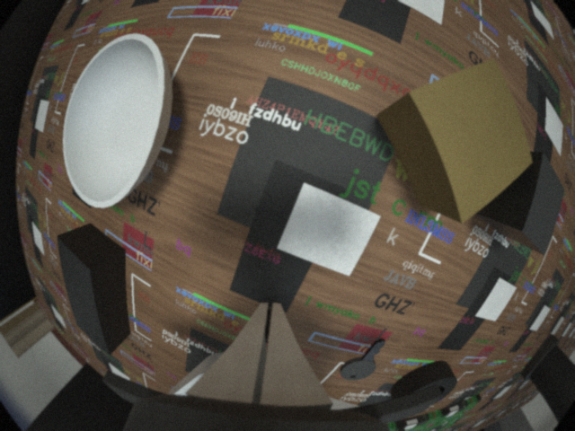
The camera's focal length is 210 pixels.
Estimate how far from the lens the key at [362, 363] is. 10.7 centimetres
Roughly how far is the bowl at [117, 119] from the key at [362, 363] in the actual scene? 21.0 centimetres
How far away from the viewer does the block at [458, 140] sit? 4.8 centimetres
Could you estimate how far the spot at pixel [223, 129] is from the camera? 8.7 centimetres
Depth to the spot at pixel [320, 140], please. 8.4 centimetres
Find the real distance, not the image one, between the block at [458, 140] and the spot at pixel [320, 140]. 5.4 centimetres
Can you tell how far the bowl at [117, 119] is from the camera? 8.5 centimetres
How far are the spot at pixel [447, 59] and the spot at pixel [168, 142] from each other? 15.1 centimetres
